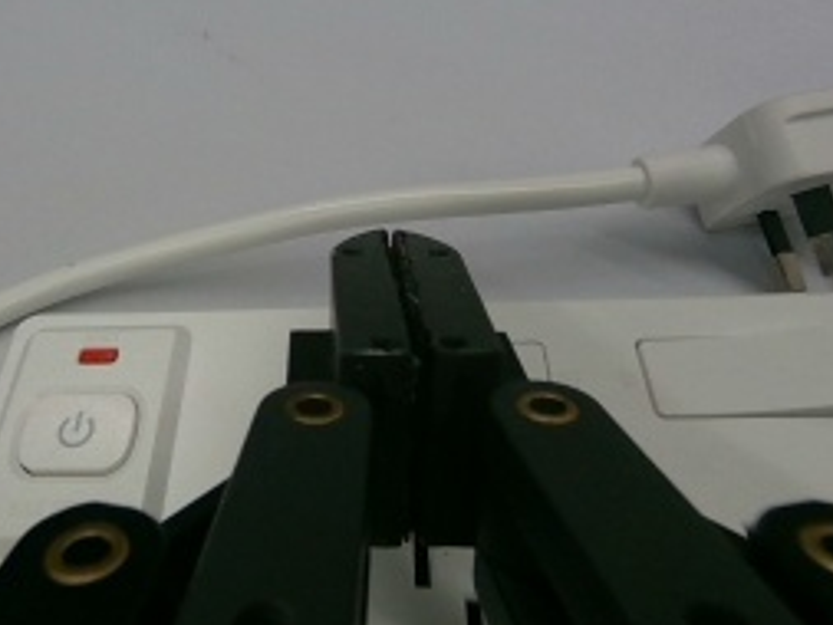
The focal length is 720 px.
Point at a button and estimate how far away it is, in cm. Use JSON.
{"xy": [80, 425], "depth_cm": 11.0}
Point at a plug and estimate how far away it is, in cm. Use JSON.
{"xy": [801, 159], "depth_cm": 12.8}
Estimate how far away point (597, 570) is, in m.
0.047
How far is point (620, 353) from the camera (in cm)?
11.2
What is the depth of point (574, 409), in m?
0.064
